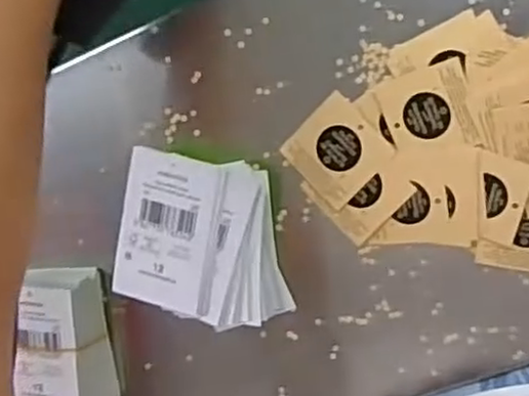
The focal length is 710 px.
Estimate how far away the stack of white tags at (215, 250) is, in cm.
36.5
